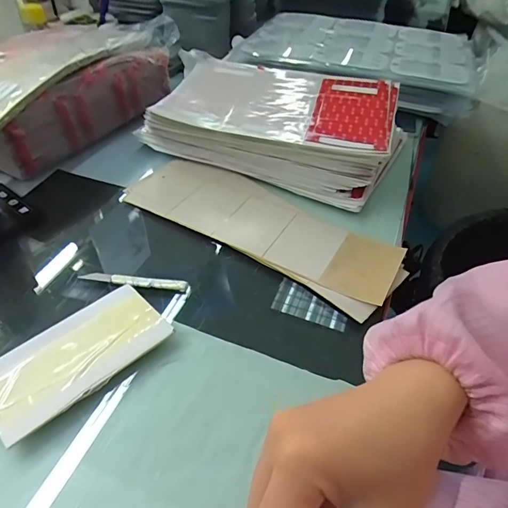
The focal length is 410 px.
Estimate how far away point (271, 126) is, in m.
0.555
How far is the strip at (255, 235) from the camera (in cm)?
48.6
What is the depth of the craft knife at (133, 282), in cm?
42.0
